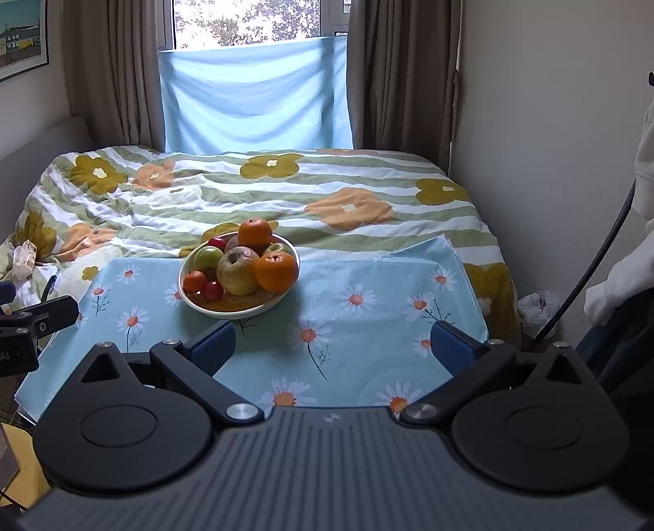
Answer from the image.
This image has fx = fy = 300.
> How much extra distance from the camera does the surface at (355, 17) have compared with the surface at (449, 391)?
106.9 centimeters
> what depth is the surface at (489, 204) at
114.2 centimeters
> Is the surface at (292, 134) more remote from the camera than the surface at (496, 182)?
yes
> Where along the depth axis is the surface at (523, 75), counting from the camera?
76.0 centimeters
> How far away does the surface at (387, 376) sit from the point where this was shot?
35.1 centimeters
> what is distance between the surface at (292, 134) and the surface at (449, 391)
175.1 centimeters
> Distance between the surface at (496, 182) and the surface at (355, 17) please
100.1 centimeters
